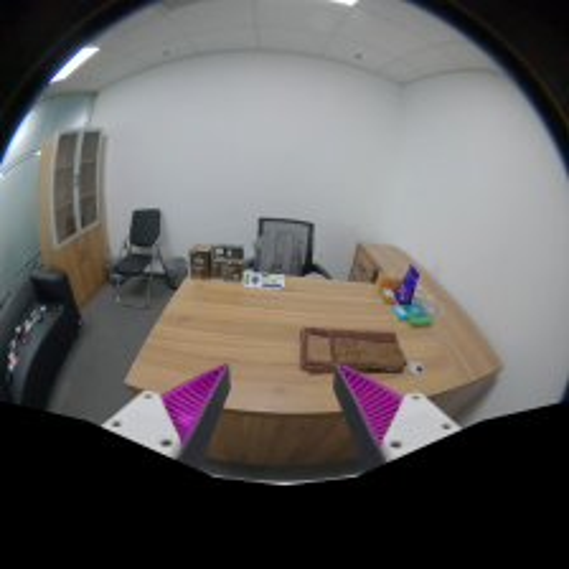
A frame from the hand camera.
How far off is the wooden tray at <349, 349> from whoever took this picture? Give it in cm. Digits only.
68.7

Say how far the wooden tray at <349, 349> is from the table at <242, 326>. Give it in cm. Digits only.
37.1

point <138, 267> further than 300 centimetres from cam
No

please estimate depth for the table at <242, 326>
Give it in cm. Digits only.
75.7

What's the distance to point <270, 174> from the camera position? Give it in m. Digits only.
1.825

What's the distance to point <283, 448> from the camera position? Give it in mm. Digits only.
665

